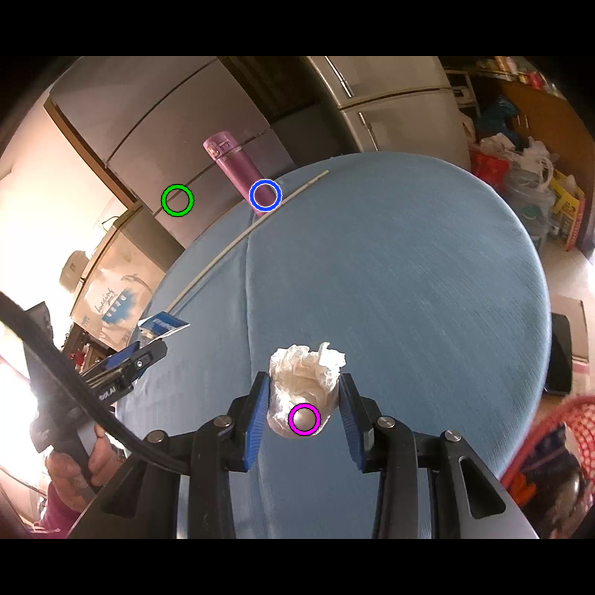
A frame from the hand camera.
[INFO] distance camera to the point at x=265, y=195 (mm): 456
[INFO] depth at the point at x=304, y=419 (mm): 113
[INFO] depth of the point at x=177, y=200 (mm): 689
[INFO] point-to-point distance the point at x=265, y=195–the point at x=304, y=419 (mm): 480
